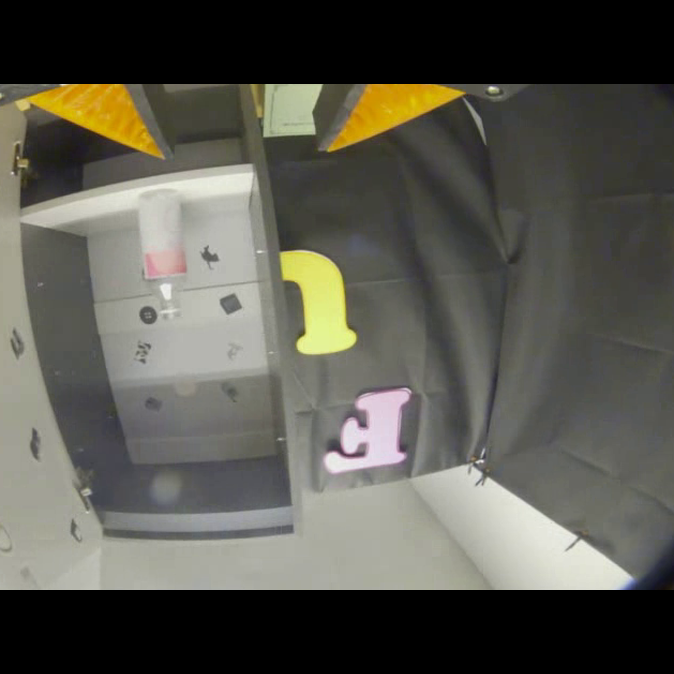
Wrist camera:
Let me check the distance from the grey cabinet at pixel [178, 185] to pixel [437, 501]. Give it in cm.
282.3

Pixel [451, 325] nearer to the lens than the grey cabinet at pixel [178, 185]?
No.

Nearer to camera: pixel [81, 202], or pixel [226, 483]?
pixel [81, 202]

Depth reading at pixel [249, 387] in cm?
74.9

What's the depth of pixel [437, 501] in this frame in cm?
236.7

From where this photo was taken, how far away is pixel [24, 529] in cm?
22.4

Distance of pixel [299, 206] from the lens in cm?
83.7

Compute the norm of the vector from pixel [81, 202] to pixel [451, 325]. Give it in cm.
102.3

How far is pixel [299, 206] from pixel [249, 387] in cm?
53.8

